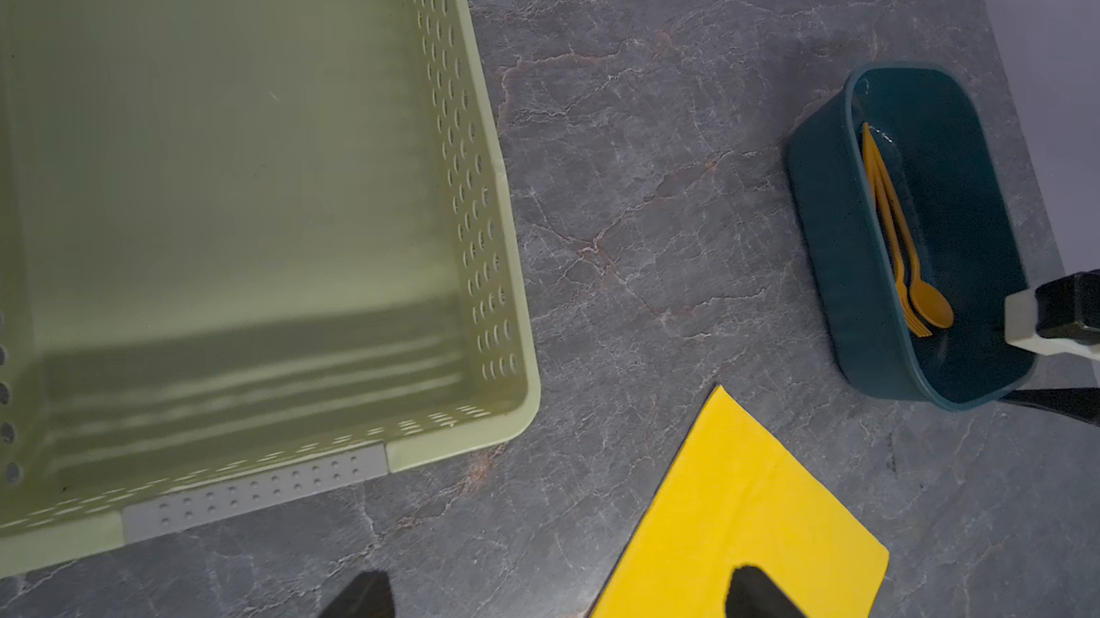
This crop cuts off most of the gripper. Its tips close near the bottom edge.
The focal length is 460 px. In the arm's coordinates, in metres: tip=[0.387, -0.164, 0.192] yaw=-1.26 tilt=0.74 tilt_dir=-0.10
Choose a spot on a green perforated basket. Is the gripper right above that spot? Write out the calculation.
Green perforated basket: at (207, 317)
Going straight down, the gripper lands at: (437, 499)
Gap right in the image: about -0.115 m
Gap up in the image: about 0.086 m
Image right, in the arm's axes = (cos(yaw), sin(yaw)) = (cos(-1.26), sin(-1.26)) = (0.306, -0.952)
Image up, in the arm's axes = (-sin(yaw), cos(yaw)) = (0.952, 0.306)
Move = gap right * image right + gap up * image up = -0.115 * (0.306, -0.952) + 0.086 * (0.952, 0.306) = (0.047, 0.136) m
Target = tip + move = (0.387, -0.164) + (0.047, 0.136) = (0.434, -0.028) m
Length of the move = sqrt(0.047^2 + 0.136^2) = 0.144 m
Lined up (within 0.02 m)? 0.144 >= 0.02, so no
